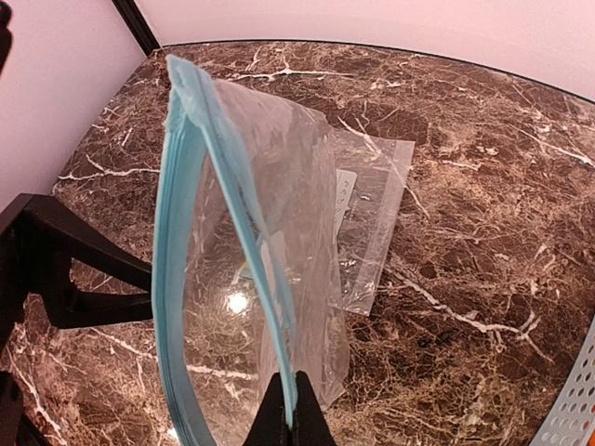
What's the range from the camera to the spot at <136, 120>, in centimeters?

47.5 cm

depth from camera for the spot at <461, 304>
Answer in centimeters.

25.6 cm

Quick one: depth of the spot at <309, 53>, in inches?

17.9 in

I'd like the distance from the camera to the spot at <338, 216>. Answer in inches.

12.6 in

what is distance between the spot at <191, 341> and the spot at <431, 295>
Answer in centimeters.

23.4 cm

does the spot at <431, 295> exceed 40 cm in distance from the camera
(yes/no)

no

